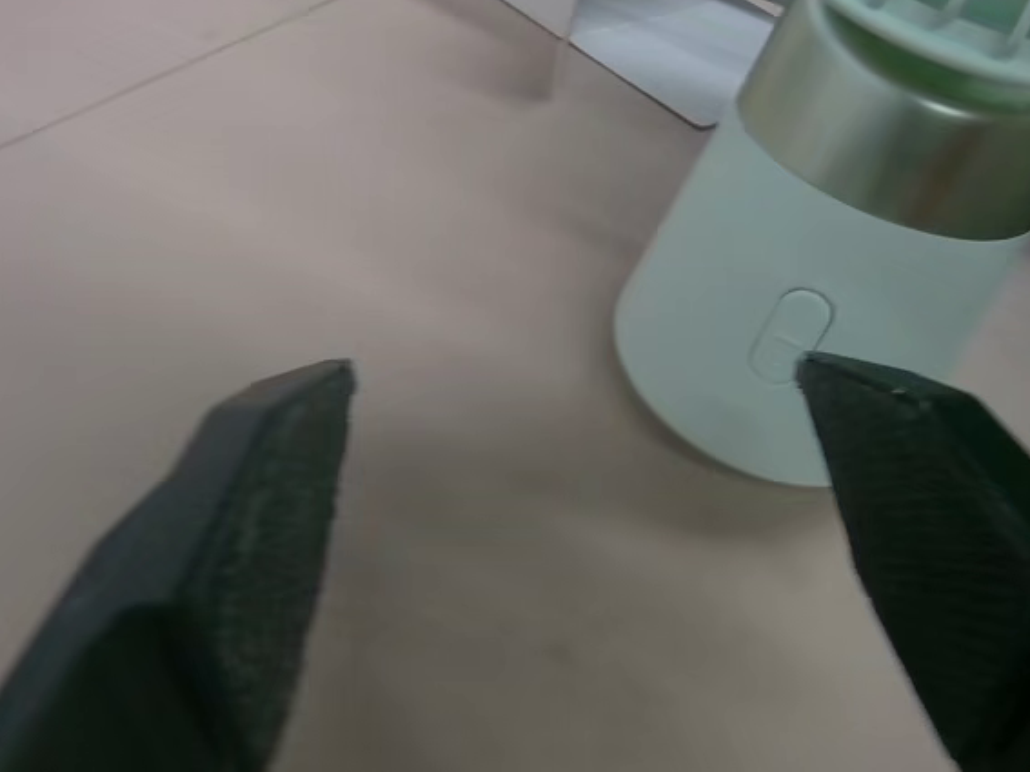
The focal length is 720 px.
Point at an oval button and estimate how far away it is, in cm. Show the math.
Pixel: (798, 331)
Edge pixels: (763, 378), (817, 292)
Span in pixels = sqrt((817 - 763)^2 + (378 - 292)^2) = 102 px
Real span ≈ 2.3 cm
Depth = focal length * real span / span in pixels = 720 * 2.3 / 102 = 16.2 cm
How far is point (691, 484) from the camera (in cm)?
17.8
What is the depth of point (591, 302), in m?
0.217
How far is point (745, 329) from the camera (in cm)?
16.1
